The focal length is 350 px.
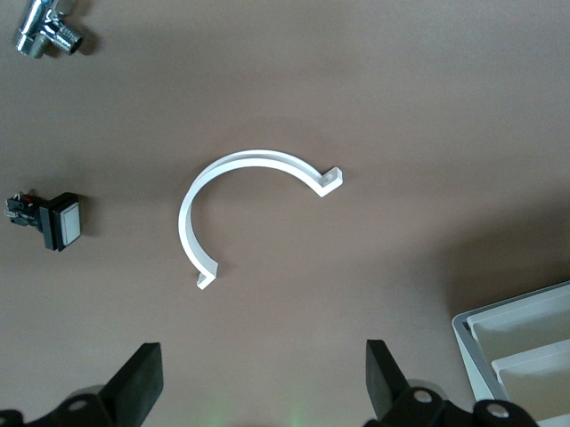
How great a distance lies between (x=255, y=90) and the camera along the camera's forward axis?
0.295 meters

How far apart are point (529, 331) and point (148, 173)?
47.4 cm

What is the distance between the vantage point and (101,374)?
485mm

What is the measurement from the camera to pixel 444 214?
367 mm

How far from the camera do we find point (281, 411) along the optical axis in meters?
0.549

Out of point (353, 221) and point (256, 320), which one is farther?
point (256, 320)

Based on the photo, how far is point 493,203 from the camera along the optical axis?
362 mm

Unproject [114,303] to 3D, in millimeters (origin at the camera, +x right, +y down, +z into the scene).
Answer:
(-211, 105, 417)

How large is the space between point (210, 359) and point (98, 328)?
0.496 ft

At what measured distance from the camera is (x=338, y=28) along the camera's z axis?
0.273 m

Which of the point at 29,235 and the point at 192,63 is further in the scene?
the point at 29,235

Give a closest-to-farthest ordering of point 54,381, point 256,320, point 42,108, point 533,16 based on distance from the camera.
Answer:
point 533,16 → point 42,108 → point 256,320 → point 54,381

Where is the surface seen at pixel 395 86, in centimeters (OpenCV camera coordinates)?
(9.4, -11.3, 29.8)

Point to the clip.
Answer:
[228, 164]

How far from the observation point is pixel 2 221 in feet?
1.156

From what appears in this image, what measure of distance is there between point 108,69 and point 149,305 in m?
0.269

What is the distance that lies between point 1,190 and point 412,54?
1.322ft

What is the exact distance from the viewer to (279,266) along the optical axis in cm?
39.6
